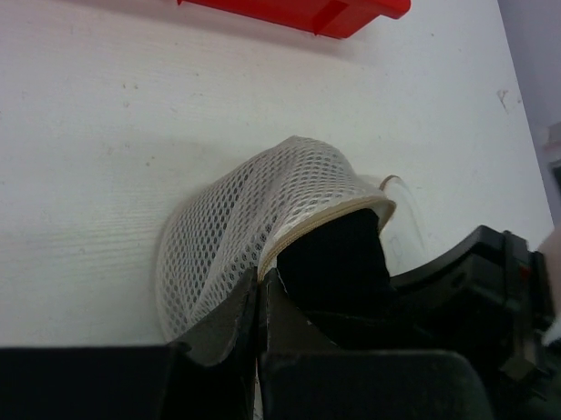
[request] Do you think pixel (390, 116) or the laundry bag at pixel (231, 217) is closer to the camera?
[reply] laundry bag at pixel (231, 217)
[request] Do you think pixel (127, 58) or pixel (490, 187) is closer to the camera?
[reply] pixel (127, 58)
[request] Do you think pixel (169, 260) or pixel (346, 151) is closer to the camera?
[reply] pixel (169, 260)
